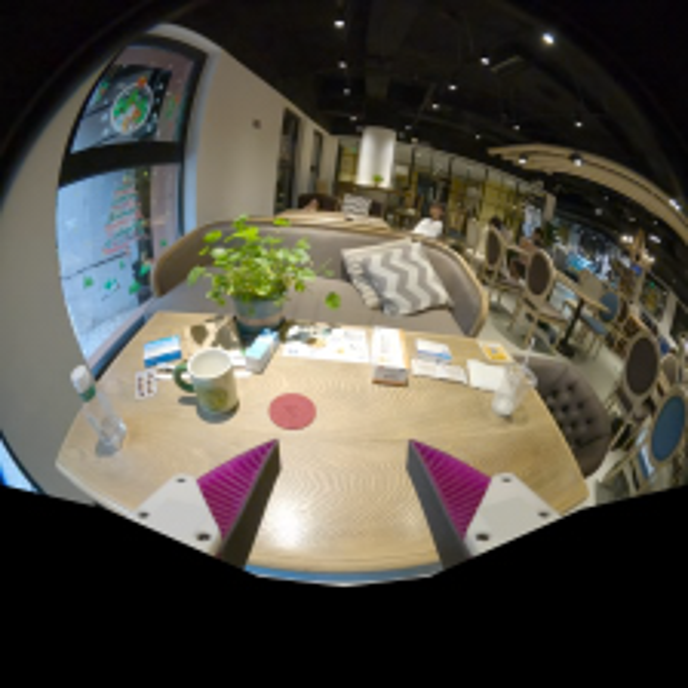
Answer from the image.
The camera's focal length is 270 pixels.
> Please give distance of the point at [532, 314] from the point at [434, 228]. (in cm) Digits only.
145.7
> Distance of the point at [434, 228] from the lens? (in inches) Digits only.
108.9
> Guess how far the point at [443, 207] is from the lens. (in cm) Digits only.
277.7
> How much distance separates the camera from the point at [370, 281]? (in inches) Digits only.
55.8
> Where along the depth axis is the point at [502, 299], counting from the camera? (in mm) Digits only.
3499
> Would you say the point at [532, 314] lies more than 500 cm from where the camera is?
no
